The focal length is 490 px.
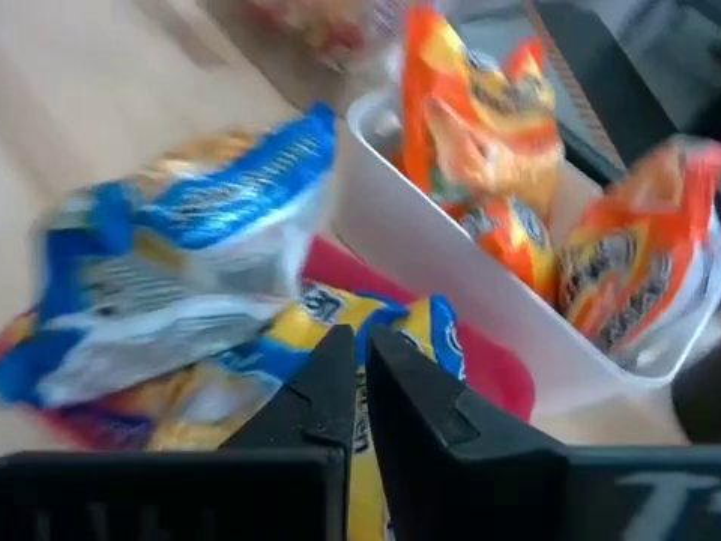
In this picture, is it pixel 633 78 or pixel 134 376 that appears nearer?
pixel 134 376

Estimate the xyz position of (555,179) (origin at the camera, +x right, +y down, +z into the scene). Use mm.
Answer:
(114, -54, 297)

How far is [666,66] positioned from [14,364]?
3.184 meters

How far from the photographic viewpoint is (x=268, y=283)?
18.6 cm

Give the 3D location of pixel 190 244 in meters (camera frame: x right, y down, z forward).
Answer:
(-0.055, -0.008, 0.153)

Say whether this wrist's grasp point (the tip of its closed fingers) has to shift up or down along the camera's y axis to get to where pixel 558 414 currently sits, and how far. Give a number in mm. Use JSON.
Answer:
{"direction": "down", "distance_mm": 60}

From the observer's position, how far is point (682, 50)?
277.9 cm

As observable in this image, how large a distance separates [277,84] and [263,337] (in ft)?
0.840

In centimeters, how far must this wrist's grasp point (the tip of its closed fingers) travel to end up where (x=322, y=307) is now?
8.0

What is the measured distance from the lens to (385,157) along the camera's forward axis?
0.260 meters

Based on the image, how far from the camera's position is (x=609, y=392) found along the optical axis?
8.82 inches

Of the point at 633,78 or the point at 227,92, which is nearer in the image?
the point at 227,92

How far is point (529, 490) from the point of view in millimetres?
40

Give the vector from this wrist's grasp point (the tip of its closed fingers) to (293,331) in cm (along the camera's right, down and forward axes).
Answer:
(-2.8, 0.4, 7.2)

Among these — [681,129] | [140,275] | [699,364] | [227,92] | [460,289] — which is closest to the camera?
[140,275]

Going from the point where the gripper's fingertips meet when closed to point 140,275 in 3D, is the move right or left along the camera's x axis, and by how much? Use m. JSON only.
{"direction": "left", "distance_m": 0.072}

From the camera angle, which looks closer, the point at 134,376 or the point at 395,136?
the point at 134,376

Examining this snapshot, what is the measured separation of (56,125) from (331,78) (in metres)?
0.203

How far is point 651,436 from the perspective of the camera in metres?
0.292

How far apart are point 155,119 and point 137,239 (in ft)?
0.699

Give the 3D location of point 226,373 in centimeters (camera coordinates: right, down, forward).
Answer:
(-4.8, 3.7, 17.1)

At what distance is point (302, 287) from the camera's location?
0.203 metres

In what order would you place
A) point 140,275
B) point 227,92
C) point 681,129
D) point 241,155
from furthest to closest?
point 681,129 → point 227,92 → point 241,155 → point 140,275

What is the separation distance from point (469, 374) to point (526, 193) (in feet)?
0.382

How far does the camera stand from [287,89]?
377mm

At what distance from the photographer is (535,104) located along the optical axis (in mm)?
289

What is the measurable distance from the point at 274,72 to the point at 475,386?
0.295 m
